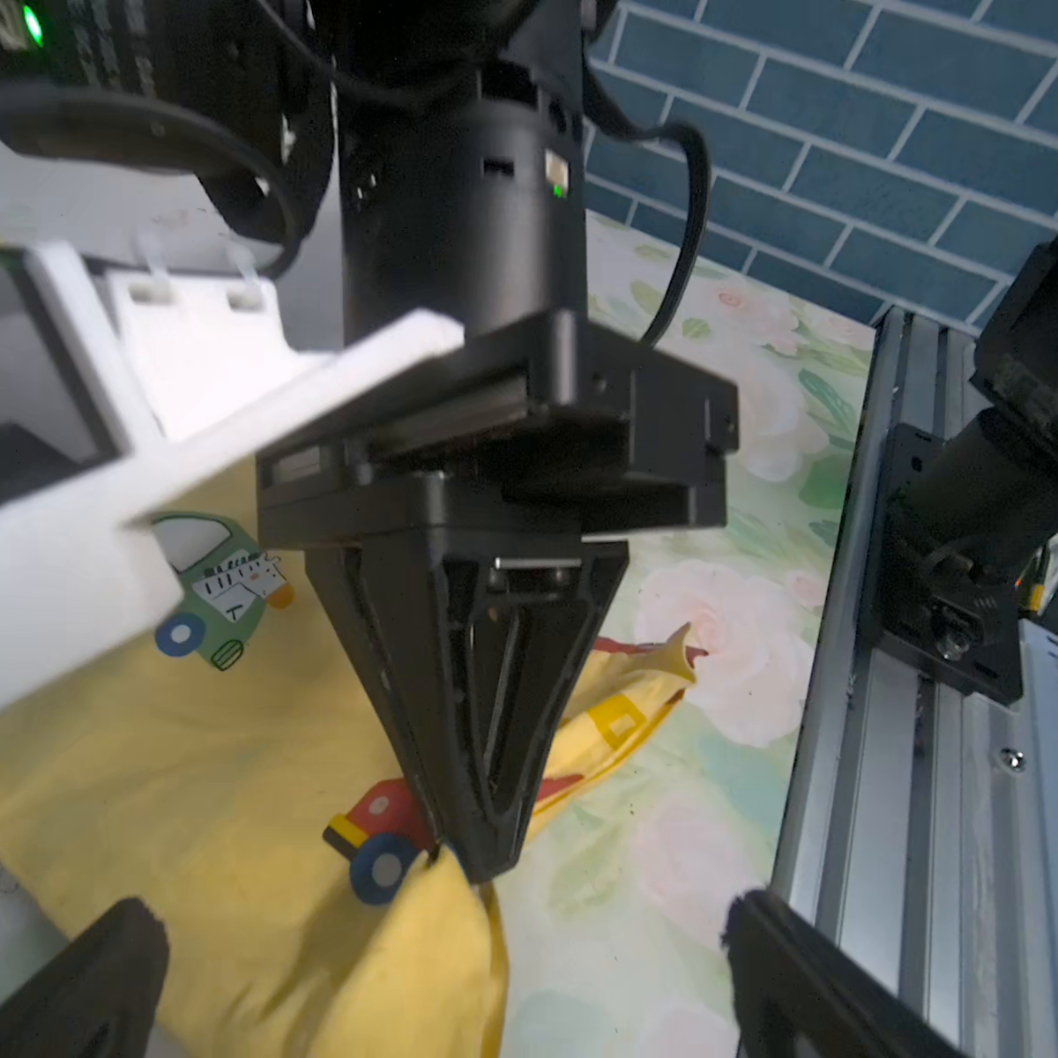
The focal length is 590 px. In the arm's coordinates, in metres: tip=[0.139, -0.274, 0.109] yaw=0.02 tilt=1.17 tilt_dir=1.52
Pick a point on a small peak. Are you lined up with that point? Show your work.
Small peak: at (467, 879)
Going straight down, the gripper lands at: (384, 988)
Offset right in the picture ≈ 0.012 m
Offset up in the picture ≈ 0.012 m
Picture right, in the arm's axes = (cos(yaw), sin(yaw)) = (cos(0.02), sin(0.02)) = (1.000, 0.020)
Picture up, in the arm's axes = (-sin(yaw), cos(yaw)) = (-0.020, 1.000)
Move = offset right × picture right + offset up × picture up = 0.012 × (1.000, 0.020) + 0.012 × (-0.020, 1.000) = (0.012, 0.012) m
New position = tip + move = (0.139, -0.274) + (0.012, 0.012) = (0.151, -0.262) m
Distance to move = √(0.012² + 0.012²) = 0.017 m
Lined up (within 0.02 m)? 0.017 < 0.02, so yes
